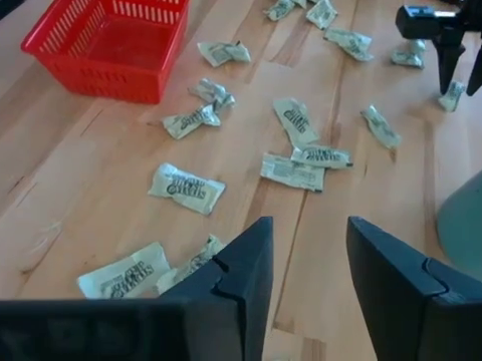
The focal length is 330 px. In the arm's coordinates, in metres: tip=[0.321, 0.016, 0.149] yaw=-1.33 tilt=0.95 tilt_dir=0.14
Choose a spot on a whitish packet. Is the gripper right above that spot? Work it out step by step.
Whitish packet: at (195, 192)
Going straight down, the gripper lands at: (269, 321)
Offset right in the picture ≈ -0.068 m
Offset up in the picture ≈ 0.101 m
Picture right, in the arm's axes = (cos(yaw), sin(yaw)) = (cos(-1.33), sin(-1.33)) = (0.238, -0.971)
Picture up, in the arm's axes = (-sin(yaw), cos(yaw)) = (0.971, 0.238)
Move = offset right * picture right + offset up * picture up = -0.068 * (0.238, -0.971) + 0.101 * (0.971, 0.238) = (0.082, 0.090) m
Target = tip + move = (0.321, 0.016) + (0.082, 0.090) = (0.403, 0.106) m
Length of the move = sqrt(0.082^2 + 0.090^2) = 0.122 m
Lined up (within 0.02 m)? 0.122 >= 0.02, so no
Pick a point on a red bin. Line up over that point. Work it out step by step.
Red bin: at (103, 43)
Going straight down, the gripper lands at: (269, 321)
Offset right in the picture ≈ -0.191 m
Offset up in the picture ≈ 0.274 m
Picture right, in the arm's axes = (cos(yaw), sin(yaw)) = (cos(-1.33), sin(-1.33)) = (0.238, -0.971)
Picture up, in the arm's axes = (-sin(yaw), cos(yaw)) = (0.971, 0.238)
Move = offset right * picture right + offset up * picture up = -0.191 * (0.238, -0.971) + 0.274 * (0.971, 0.238) = (0.221, 0.251) m
Target = tip + move = (0.321, 0.016) + (0.221, 0.251) = (0.542, 0.267) m
Length of the move = sqrt(0.221^2 + 0.251^2) = 0.334 m
Lined up before the move (within 0.02 m)? 0.334 >= 0.02, so no
